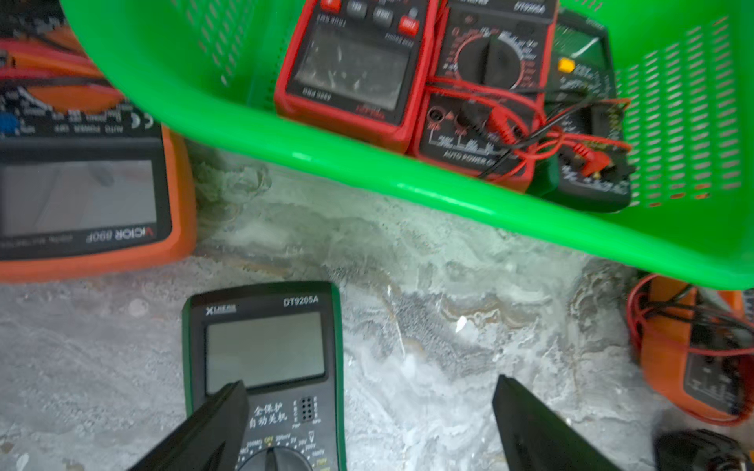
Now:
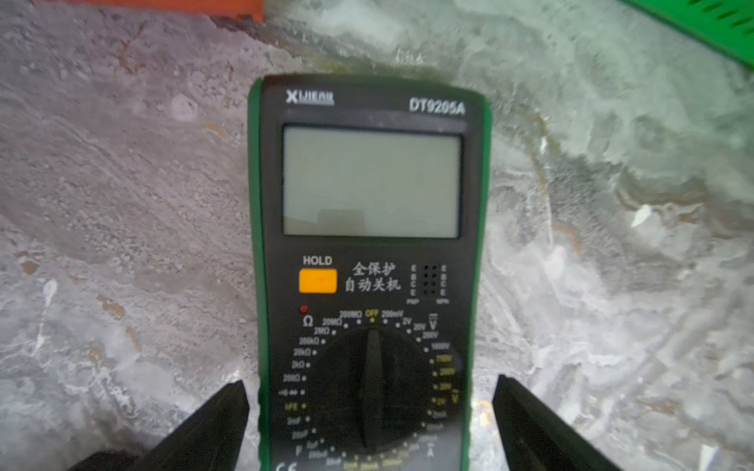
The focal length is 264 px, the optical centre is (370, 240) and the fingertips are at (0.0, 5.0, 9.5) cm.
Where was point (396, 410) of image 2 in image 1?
out of view
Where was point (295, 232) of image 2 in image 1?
[215, 392]
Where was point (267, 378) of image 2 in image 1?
out of view
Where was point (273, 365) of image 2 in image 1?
out of view
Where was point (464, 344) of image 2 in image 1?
[335, 447]
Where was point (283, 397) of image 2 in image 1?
out of view
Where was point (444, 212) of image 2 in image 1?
[314, 358]
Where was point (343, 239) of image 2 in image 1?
[247, 390]
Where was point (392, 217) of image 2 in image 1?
[278, 371]
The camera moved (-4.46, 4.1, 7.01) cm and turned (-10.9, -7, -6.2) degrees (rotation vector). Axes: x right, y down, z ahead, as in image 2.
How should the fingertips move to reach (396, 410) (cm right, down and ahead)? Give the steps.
Match in image 1: out of view, so can't triangulate
Estimated depth ≈ 9.4 cm
Right of the camera ≈ 0.9 cm
Down from the camera ≈ 5.7 cm
Offset = (right, down, depth) - fingertips = (0.9, 5.7, 9.4) - (0.0, 5.0, 9.5) = (0.9, 0.7, -0.1) cm
Would closing now pinch that exact spot? yes
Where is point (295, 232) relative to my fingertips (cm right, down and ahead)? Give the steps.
Match in image 1: (215, 392)
Lens distortion: small, but non-square pixels can throw off triangulation
Estimated depth ≈ 8.9 cm
Right of the camera = (x - centre x) × depth / focal length = (295 - 370) × 8.9 / 264 = -2.5 cm
Down from the camera = (y - centre y) × depth / focal length = (232 - 240) × 8.9 / 264 = -0.3 cm
Offset = (right, down, depth) - fingertips = (-2.5, -0.3, 8.9) - (0.0, 5.0, 9.5) = (-2.5, -5.3, -0.6) cm
Would closing now pinch that exact spot? no
